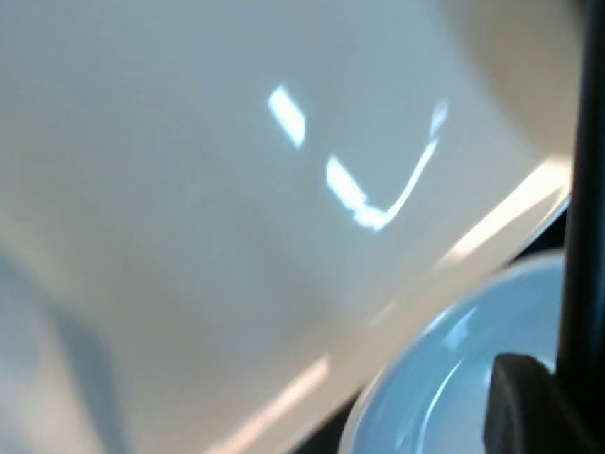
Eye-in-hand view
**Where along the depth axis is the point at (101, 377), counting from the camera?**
20.8 cm

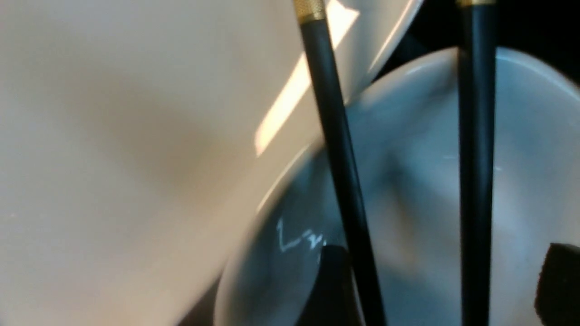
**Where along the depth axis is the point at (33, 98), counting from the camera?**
12.4 cm

